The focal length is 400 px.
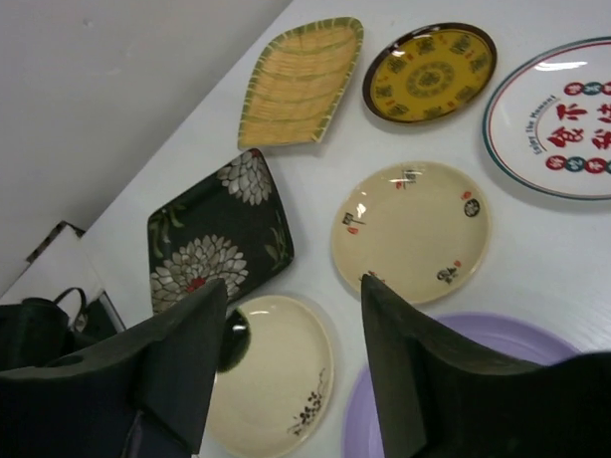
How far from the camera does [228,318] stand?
1.404ft

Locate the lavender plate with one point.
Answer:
(485, 337)

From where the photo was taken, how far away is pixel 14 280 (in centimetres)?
65.2

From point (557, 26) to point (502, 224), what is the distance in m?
0.24

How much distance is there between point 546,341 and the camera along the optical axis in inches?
11.25

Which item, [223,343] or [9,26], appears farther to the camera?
[9,26]

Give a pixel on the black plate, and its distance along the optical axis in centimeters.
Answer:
[211, 232], 49.2 centimeters

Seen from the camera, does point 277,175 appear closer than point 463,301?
No

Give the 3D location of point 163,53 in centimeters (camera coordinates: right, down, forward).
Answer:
(-22.0, -27.2, 61.1)

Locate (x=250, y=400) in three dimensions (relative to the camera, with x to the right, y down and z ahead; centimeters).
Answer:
(-5.3, 16.5, 37.4)

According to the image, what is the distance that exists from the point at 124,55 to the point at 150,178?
18.4 centimetres

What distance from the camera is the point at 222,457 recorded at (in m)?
0.37

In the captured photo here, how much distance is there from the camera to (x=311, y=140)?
1.524 feet

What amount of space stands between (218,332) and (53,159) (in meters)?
0.60

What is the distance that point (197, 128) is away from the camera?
24.73 inches

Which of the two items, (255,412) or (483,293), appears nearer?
(483,293)

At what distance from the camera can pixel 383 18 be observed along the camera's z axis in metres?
0.55

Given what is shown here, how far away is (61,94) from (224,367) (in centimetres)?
45.3

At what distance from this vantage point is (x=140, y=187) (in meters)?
0.63
